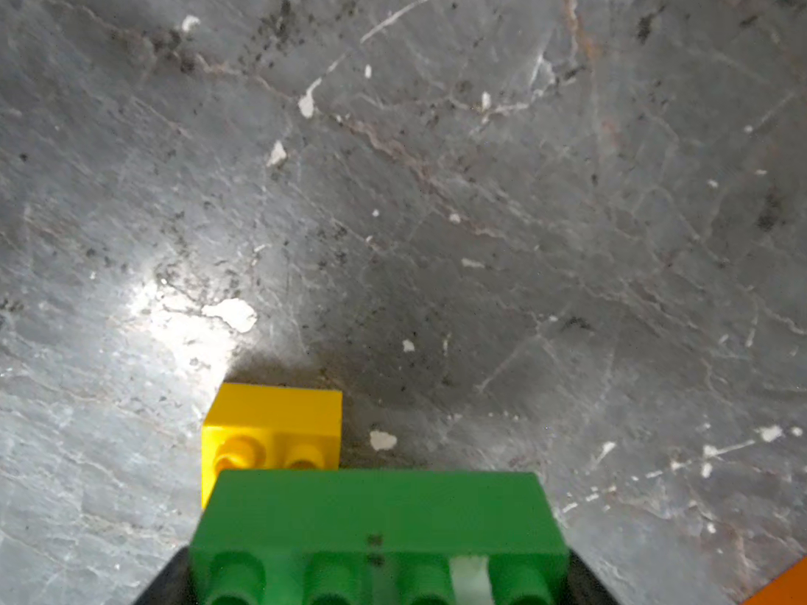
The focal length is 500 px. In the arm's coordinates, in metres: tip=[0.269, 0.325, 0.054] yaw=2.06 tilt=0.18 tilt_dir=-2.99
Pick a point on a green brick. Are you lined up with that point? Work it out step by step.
Green brick: pixel (371, 578)
Going straight down, the gripper lands at: (387, 572)
Error right in the image ≈ -0.003 m
Error up in the image ≈ 0.004 m
Image right, in the arm's axes = (cos(yaw), sin(yaw)) = (cos(2.06), sin(2.06)) = (-0.470, 0.883)
Image up, in the arm's axes = (-sin(yaw), cos(yaw)) = (-0.883, -0.470)
Move = error right * image right + error up * image up = -0.003 * (-0.470, 0.883) + 0.004 * (-0.883, -0.470) = (-0.002, -0.005) m
Goal = tip + move = (0.269, 0.325) + (-0.002, -0.005) = (0.267, 0.320) m
Distance to move = sqrt((-0.002)^2 + (-0.005)^2) = 0.005 m
Lined up (within 0.02 m)? 0.005 < 0.02, so yes
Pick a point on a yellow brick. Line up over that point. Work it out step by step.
Yellow brick: pixel (268, 427)
Going straight down, the gripper lands at: (387, 572)
Error right in the image ≈ -0.026 m
Error up in the image ≈ 0.015 m
Image right, in the arm's axes = (cos(yaw), sin(yaw)) = (cos(2.06), sin(2.06)) = (-0.470, 0.883)
Image up, in the arm's axes = (-sin(yaw), cos(yaw)) = (-0.883, -0.470)
Move = error right * image right + error up * image up = -0.026 * (-0.470, 0.883) + 0.015 * (-0.883, -0.470) = (-0.001, -0.030) m
Goal = tip + move = (0.269, 0.325) + (-0.001, -0.030) = (0.268, 0.295) m
Distance to move = sqrt((-0.001)^2 + (-0.030)^2) = 0.030 m
Lined up before moving (within 0.02 m)? 0.030 >= 0.02, so no
